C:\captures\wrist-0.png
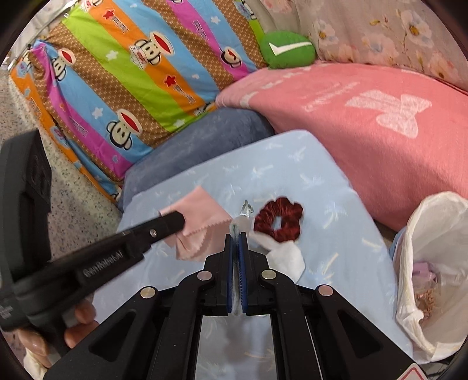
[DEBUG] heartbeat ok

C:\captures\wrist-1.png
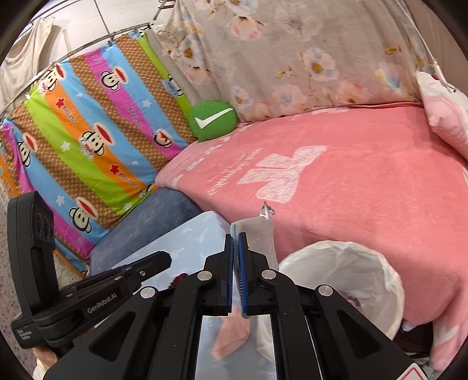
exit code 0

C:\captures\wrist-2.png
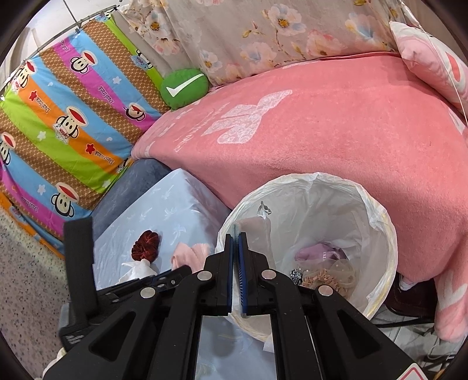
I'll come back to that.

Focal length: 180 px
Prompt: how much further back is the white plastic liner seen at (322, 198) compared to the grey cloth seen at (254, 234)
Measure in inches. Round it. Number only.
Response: 5

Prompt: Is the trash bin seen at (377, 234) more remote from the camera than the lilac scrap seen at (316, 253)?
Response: No.

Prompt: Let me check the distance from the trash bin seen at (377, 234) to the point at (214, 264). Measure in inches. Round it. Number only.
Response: 8

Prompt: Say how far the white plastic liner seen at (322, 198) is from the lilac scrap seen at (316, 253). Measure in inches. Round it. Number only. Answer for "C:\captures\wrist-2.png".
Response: 6

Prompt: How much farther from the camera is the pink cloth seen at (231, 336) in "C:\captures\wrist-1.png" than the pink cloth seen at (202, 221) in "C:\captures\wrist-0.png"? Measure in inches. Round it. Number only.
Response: 3

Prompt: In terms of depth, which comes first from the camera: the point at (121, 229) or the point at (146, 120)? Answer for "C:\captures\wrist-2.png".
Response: point at (121, 229)

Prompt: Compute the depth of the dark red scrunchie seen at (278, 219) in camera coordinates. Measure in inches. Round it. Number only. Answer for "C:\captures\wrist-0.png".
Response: 11

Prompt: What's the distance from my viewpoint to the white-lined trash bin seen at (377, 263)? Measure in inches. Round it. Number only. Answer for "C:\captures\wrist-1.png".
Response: 9

